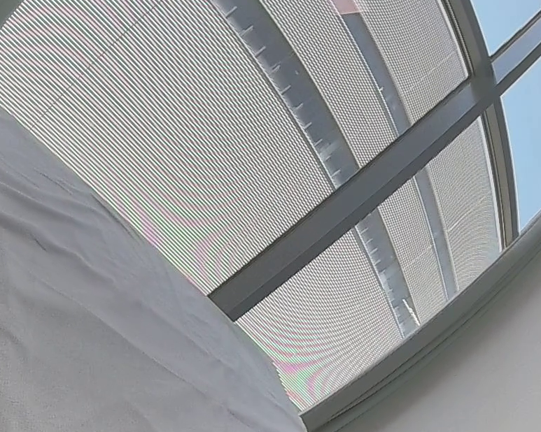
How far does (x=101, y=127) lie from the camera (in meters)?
1.082

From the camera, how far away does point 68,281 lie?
0.450 metres

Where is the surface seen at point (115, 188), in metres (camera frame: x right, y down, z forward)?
(-0.515, -0.111, 1.173)

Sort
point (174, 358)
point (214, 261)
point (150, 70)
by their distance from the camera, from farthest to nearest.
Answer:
1. point (214, 261)
2. point (150, 70)
3. point (174, 358)

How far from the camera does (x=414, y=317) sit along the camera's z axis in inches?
81.20

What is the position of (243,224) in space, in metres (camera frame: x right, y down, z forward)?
(-0.108, 0.030, 1.497)

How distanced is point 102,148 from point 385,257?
133.0cm

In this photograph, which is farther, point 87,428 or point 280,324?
point 280,324

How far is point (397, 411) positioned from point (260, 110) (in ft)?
5.565

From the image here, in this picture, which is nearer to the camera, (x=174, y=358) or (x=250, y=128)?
(x=174, y=358)

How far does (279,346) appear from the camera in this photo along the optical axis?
1683 millimetres

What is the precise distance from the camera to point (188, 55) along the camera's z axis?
3.752 feet

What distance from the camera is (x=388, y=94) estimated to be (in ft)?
5.214

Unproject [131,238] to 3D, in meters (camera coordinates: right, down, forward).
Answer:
(-0.389, 0.056, 0.990)

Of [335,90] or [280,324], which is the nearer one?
[335,90]

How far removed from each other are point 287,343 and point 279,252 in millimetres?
471

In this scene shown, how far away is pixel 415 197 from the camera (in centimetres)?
172.6

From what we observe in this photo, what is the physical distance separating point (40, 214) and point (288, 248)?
44.61 inches

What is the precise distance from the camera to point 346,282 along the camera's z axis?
5.614 feet

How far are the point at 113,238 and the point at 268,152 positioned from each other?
0.762 metres

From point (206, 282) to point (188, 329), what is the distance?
704mm

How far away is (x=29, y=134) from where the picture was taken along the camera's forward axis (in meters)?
0.831

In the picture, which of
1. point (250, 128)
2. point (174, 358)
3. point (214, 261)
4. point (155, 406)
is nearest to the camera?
point (155, 406)
